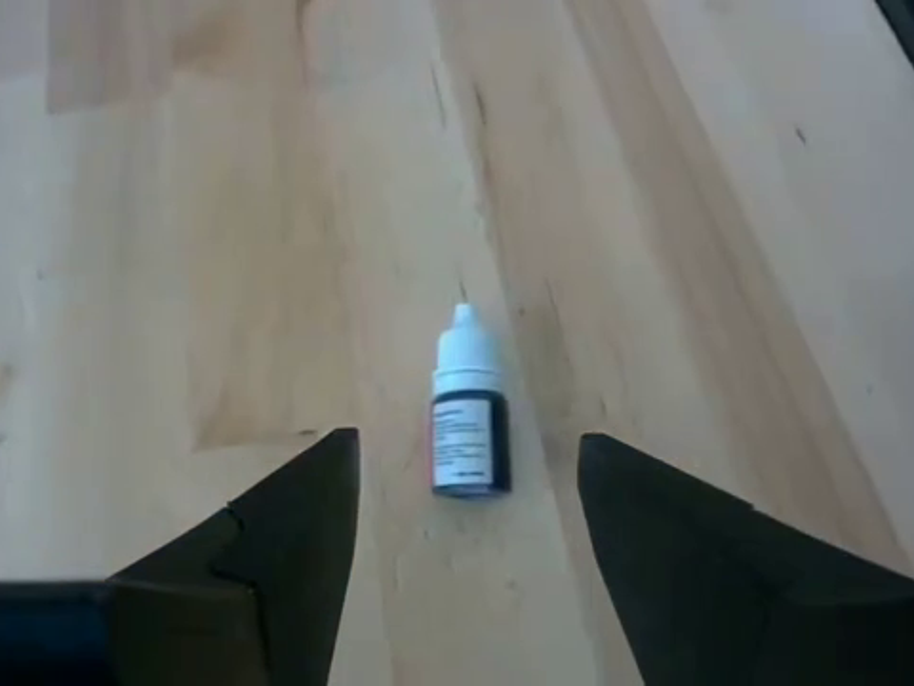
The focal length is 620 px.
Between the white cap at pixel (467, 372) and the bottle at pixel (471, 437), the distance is 1.6 cm.
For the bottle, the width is 1.7 cm.
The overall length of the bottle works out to 4.9 cm.
